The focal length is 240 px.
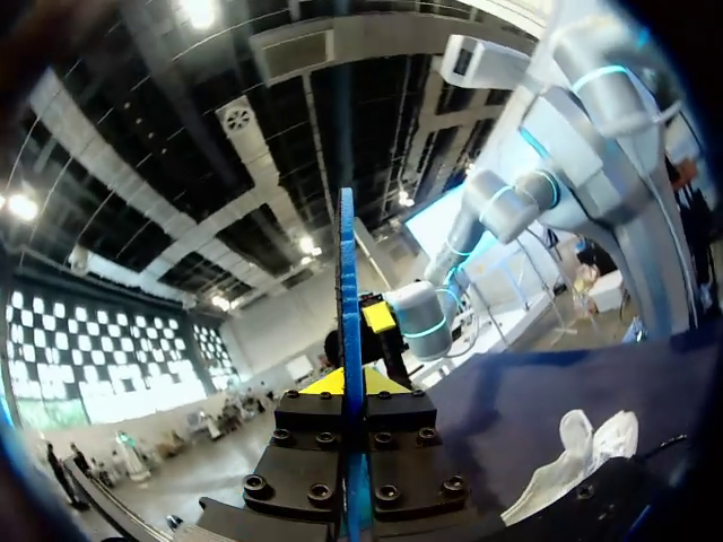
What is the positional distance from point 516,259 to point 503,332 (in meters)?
1.12

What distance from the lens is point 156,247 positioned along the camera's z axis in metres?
4.16

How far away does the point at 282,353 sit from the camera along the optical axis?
296.94 inches

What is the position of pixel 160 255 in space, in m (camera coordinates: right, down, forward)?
(-4.783, -0.506, 4.277)

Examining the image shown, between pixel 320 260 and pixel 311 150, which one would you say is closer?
pixel 311 150

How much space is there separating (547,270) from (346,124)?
4800 mm

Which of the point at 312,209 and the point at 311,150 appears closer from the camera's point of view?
the point at 311,150

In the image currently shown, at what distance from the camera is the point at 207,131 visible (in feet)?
10.59

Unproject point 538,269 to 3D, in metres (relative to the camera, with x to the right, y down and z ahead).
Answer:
(2.625, -0.109, 2.793)

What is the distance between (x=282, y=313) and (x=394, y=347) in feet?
26.42

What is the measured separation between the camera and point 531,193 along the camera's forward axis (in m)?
0.47

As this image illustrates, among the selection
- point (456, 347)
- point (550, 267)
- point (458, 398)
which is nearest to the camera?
point (458, 398)

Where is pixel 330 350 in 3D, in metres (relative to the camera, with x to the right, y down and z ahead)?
(-0.041, 0.105, 0.328)

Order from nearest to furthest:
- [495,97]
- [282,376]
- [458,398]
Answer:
[458,398]
[495,97]
[282,376]

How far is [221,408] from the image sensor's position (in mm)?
6023

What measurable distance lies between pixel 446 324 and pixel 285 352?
312.70 inches

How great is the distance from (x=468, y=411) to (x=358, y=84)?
5.47 m

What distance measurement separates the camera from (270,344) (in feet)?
24.99

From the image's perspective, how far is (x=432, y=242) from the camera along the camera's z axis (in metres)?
2.08

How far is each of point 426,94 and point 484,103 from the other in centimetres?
195.0

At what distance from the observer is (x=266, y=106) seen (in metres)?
3.53

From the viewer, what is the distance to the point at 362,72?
355.6cm

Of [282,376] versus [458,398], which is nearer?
[458,398]
